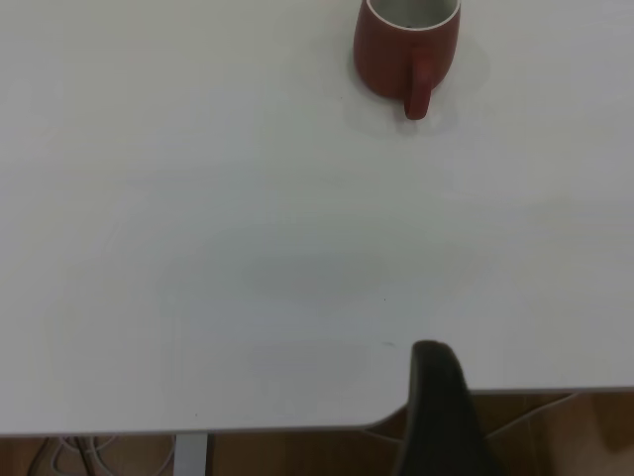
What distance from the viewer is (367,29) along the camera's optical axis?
497mm

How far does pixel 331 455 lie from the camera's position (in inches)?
46.63

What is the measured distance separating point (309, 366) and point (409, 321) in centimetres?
8.2

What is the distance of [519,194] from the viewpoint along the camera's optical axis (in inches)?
19.74

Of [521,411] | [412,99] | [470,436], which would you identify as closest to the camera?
[470,436]

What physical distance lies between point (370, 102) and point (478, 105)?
9.5 cm

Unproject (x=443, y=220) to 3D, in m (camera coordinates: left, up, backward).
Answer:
(-0.097, 0.020, -0.492)

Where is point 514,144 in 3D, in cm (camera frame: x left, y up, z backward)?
(-16.3, 8.6, -52.2)

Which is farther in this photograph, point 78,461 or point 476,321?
point 78,461

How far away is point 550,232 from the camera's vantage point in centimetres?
48.8

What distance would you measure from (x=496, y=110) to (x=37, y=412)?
1.436 feet

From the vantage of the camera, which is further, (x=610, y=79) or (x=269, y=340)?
(x=610, y=79)

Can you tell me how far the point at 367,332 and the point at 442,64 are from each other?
0.233 metres

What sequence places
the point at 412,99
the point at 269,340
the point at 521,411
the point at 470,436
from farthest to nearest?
1. the point at 521,411
2. the point at 412,99
3. the point at 269,340
4. the point at 470,436

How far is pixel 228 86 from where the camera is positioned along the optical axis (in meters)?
0.547

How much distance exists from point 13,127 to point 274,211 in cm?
24.1

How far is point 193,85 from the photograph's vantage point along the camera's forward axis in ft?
1.797

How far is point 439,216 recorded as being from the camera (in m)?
0.494

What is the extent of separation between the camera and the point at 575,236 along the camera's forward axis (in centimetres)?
48.6

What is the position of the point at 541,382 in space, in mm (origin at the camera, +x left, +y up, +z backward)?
(-156, -98, -438)

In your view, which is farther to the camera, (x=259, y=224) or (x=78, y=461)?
(x=78, y=461)

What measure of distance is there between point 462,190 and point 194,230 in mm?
221

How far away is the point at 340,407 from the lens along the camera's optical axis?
0.431 meters
